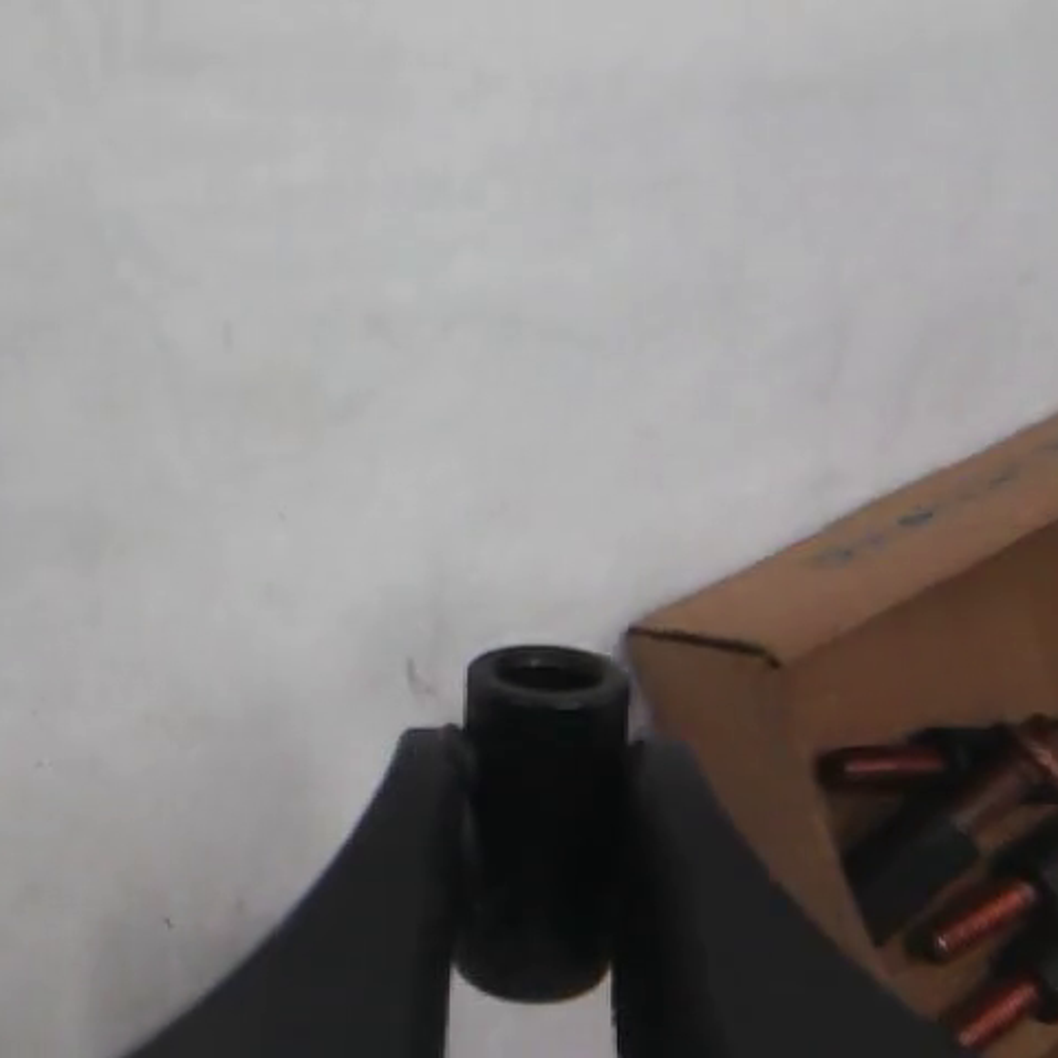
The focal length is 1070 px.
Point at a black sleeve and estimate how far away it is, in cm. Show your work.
Position in the image: (545, 862)
Opposite edges: (531, 1002), (551, 645)
Size in the image = sqrt((551 - 531)^2 + (1002 - 645)^2) = 358 px
Real size ≈ 3.6 cm
Depth = focal length * real size / size in the image = 1070 * 3.6 / 358 = 10.8 cm
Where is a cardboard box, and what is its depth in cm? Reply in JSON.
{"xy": [876, 598], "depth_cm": 18.8}
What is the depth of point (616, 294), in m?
0.214
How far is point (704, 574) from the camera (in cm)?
22.6
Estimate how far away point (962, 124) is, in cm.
24.6
